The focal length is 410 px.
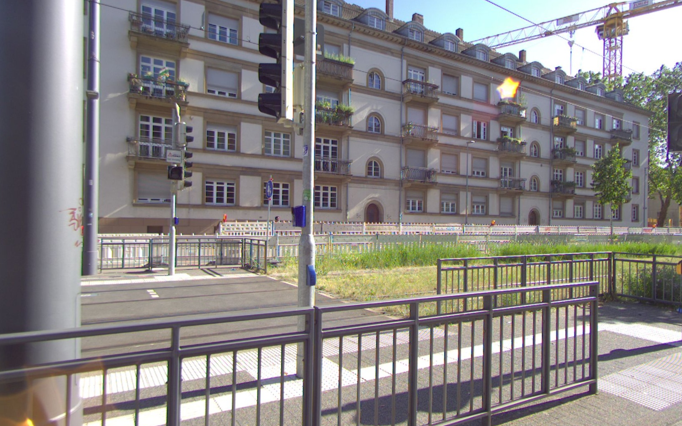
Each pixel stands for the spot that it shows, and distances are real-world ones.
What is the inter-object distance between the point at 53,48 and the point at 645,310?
8748mm

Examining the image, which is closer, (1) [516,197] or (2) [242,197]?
(2) [242,197]

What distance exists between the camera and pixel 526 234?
21431 mm

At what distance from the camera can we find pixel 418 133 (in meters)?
32.5

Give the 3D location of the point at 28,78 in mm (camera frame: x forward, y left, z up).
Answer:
(1662, 1288, 531)

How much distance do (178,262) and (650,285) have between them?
44.4 ft

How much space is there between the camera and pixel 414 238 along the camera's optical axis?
15.9 m

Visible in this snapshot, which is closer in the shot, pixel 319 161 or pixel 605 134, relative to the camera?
pixel 319 161

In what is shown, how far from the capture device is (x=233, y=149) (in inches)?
975

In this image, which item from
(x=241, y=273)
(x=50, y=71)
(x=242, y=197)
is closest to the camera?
(x=50, y=71)

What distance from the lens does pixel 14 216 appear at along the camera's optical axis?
1.64m

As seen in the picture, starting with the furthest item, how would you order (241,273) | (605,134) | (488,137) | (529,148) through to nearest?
(605,134) → (529,148) → (488,137) → (241,273)

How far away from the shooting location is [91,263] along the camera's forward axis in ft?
36.3

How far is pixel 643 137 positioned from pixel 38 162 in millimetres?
62854

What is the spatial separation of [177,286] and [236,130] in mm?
17337

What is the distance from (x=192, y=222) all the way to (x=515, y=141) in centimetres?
2923

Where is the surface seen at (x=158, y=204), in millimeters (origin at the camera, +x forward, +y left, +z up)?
(22650, 10228, 465)

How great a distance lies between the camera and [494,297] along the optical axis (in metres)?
7.83

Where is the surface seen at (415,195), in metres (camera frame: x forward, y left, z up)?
(32.30, -5.87, 1.36)

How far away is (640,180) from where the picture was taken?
164 feet

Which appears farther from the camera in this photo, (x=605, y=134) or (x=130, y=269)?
(x=605, y=134)

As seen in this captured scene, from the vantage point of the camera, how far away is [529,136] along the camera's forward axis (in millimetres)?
39394

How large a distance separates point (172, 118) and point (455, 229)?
657 inches
